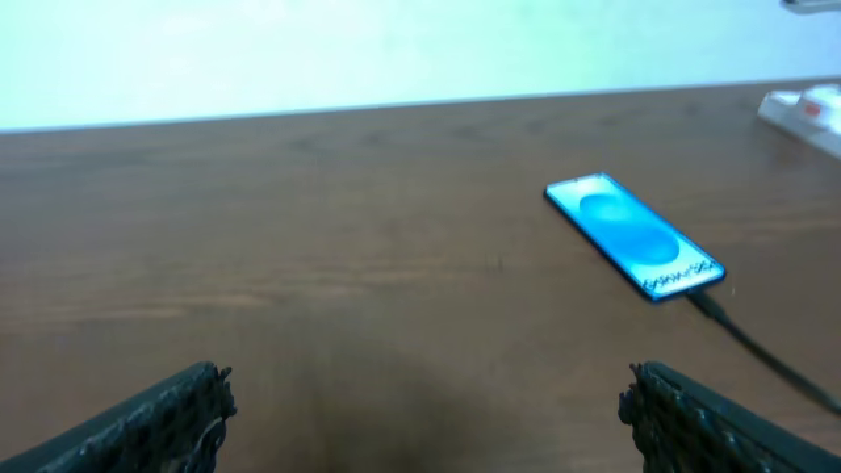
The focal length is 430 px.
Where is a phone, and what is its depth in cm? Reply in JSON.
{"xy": [664, 263], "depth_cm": 33.7}
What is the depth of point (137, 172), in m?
0.459
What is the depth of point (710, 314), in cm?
30.5
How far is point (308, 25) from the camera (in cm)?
52.0
